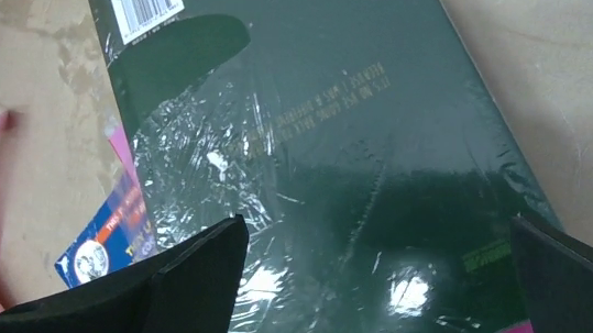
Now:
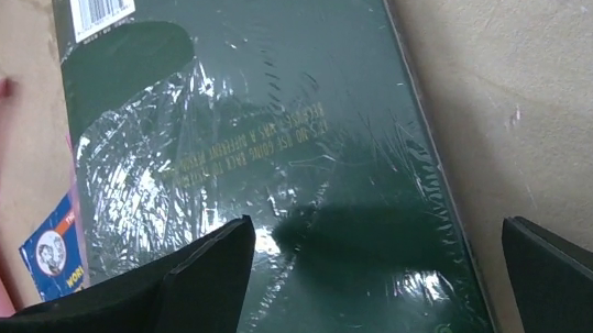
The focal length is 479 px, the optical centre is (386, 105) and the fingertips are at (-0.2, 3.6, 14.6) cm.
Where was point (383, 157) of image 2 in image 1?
[444, 101]
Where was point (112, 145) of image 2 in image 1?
[173, 131]
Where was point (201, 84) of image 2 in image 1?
[261, 63]
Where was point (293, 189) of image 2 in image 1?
[363, 141]
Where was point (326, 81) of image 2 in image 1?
[382, 45]
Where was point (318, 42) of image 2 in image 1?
[370, 13]
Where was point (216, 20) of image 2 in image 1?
[268, 6]
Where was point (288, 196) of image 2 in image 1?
[359, 147]
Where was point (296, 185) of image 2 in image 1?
[365, 137]
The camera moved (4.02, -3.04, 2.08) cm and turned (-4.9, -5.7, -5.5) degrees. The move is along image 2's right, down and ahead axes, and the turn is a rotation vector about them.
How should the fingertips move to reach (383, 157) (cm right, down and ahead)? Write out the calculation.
Same point in image 1: (444, 101)
Lens distortion: small
Without the rotation = (444, 101) rotated by (4.9, 5.7, 5.5) degrees = (495, 68)
Parallax in x = 495 - 383 = 112 px
Pixels from centre = 495 - 386 = 109 px
Depth = (focal length × move right - pixels from centre × move ahead) / parallax = (479 × 4.02 - 109 × 2.08) / 112 = (1925.58 - 226.72) / 112 = 1698.86 / 112 = 15.2 cm
Right of the camera = (x - centre x) × depth / focal length = (383 - 386) × 15.2 / 479 = -0.1 cm
Down from the camera = (y - centre y) × depth / focal length = (157 - 105) × 15.2 / 479 = 1.7 cm
From the fingertips = (right, down, depth) - fingertips = (-0.1, 1.7, 15.2) - (-0.2, 3.6, 14.6) = (0.1, -1.9, 0.6) cm
If I closed now, would that point be between the fingertips? no
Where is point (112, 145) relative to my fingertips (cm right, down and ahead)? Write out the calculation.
Same point in image 1: (173, 131)
Lens distortion: small
Without the rotation = (173, 131) rotated by (4.9, 5.7, 5.5) degrees = (228, 72)
Parallax in x = 228 - 112 = 116 px
Pixels from centre = 228 - 386 = -158 px
Depth = (focal length × move right - pixels from centre × move ahead) / parallax = (479 × 4.02 - (-158) × 2.08) / 116 = (1925.58 - (-328.64)) / 116 = 2254.22 / 116 = 19.4 cm
Right of the camera = (x - centre x) × depth / focal length = (112 - 386) × 19.4 / 479 = -11.1 cm
Down from the camera = (y - centre y) × depth / focal length = (145 - 105) × 19.4 / 479 = 1.6 cm
From the fingertips = (right, down, depth) - fingertips = (-11.1, 1.6, 19.4) - (-0.2, 3.6, 14.6) = (-10.9, -2.0, 4.8) cm
If I closed now, would that point be between the fingertips? no
